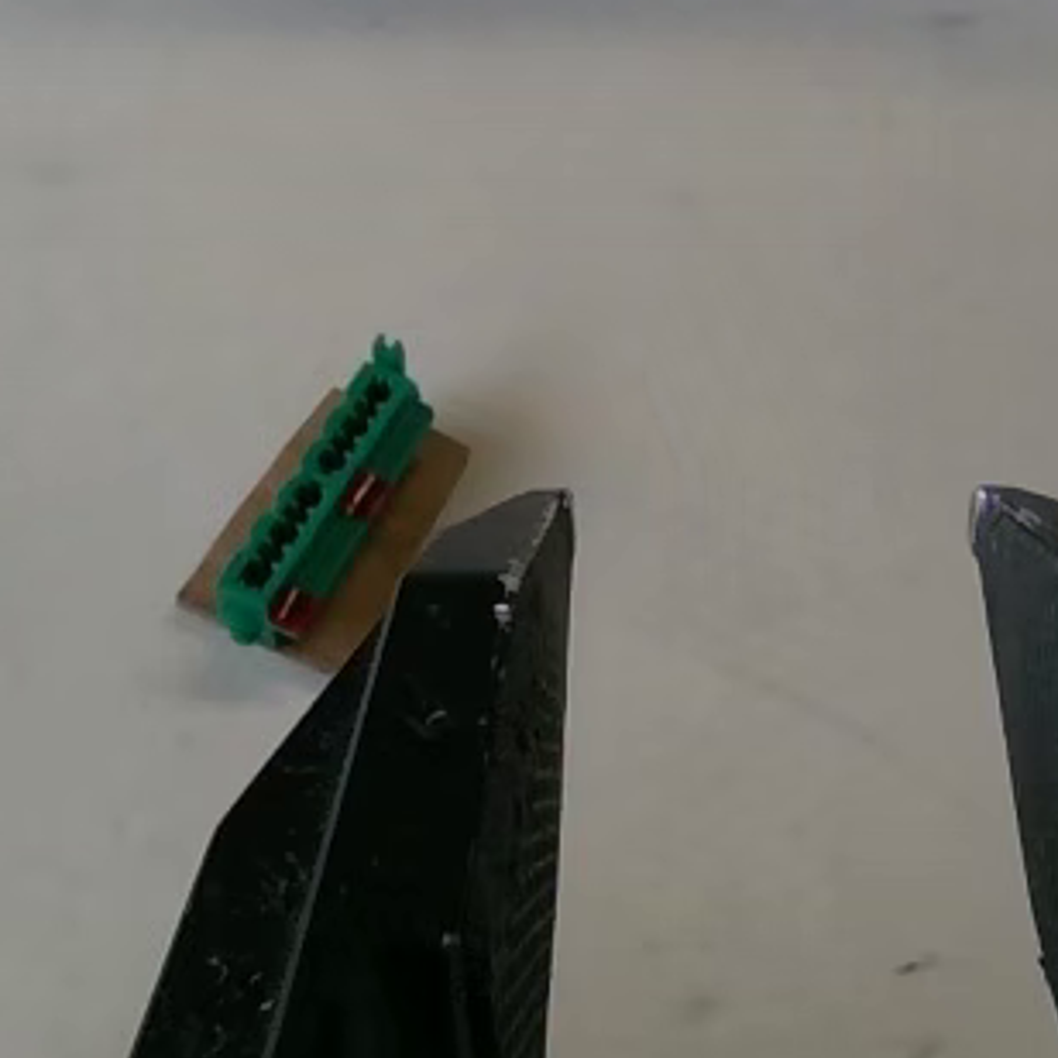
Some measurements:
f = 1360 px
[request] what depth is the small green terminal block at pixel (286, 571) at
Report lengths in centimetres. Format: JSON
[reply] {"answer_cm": 18.2}
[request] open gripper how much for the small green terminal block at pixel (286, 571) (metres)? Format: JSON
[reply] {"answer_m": 0.013}
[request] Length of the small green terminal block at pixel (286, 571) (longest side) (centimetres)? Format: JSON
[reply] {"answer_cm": 4.6}
